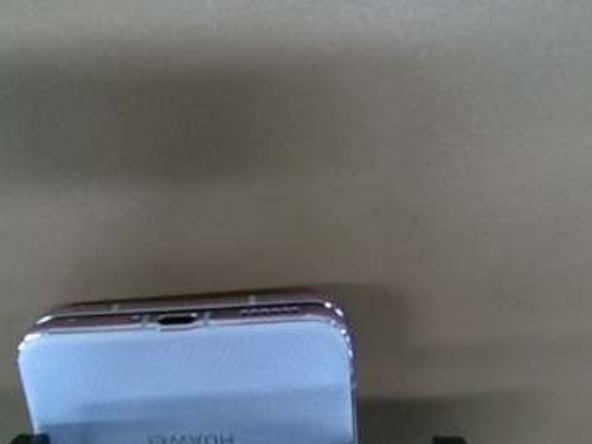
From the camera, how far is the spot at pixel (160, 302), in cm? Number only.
15.2

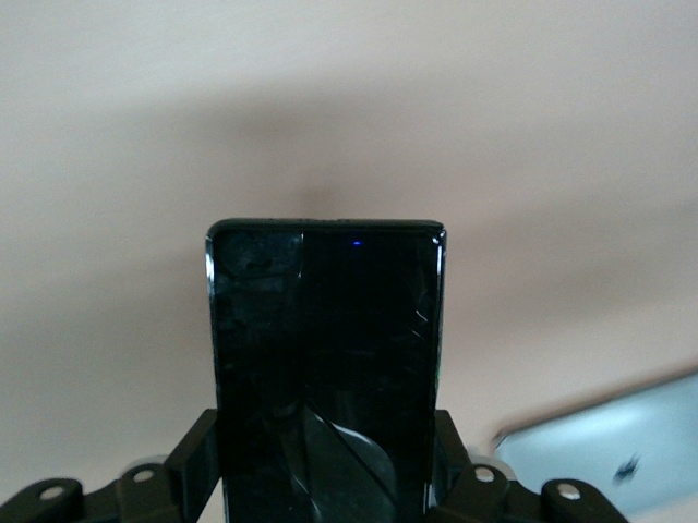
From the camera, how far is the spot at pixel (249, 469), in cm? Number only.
14.5

